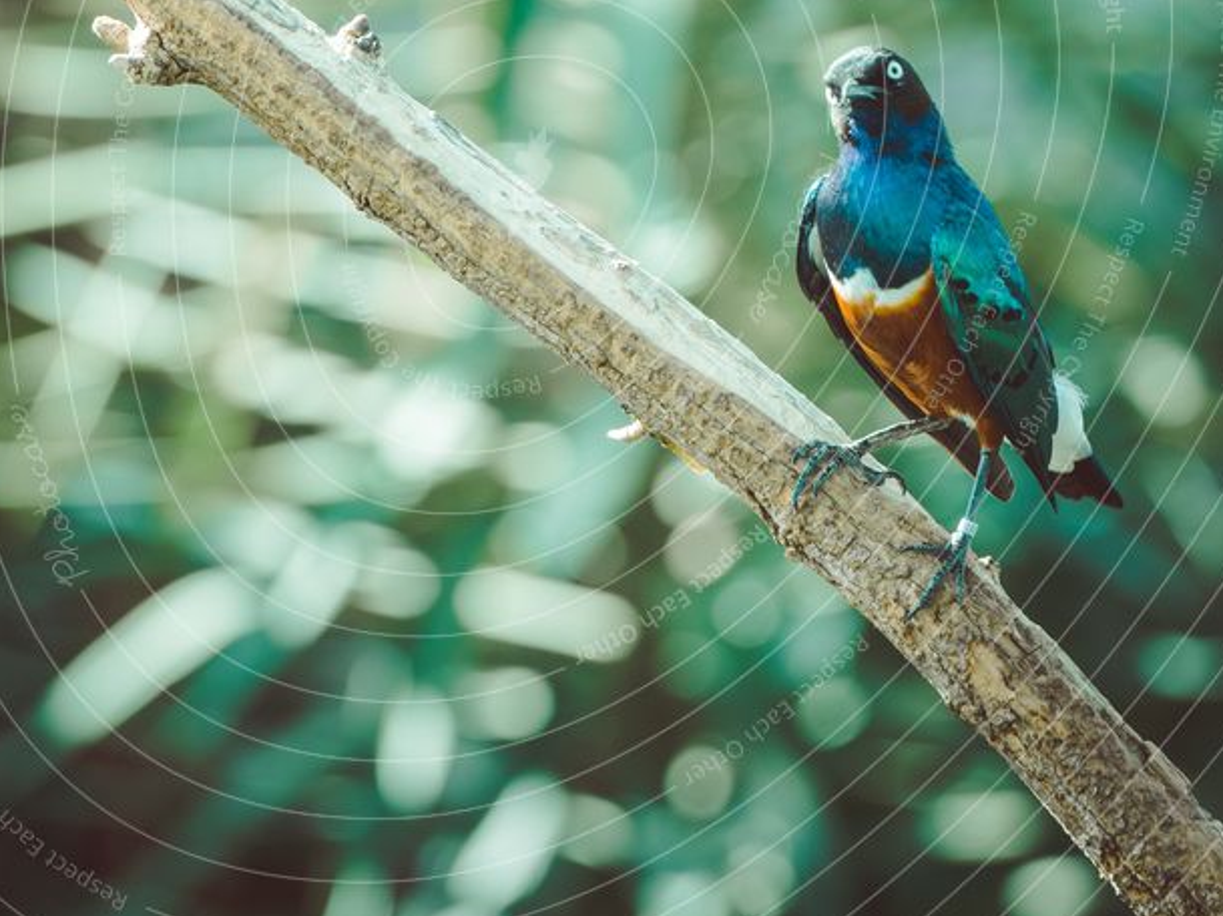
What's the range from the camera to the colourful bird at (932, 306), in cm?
Approximately 66.4 cm
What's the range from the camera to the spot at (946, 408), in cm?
Approximately 68.4 cm
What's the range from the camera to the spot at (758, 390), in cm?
Approximately 61.7 cm
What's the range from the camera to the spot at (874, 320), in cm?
Approximately 67.4 cm
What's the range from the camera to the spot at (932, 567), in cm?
Approximately 61.5 cm
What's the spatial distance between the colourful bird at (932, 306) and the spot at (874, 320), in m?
Approximately 0.018 m
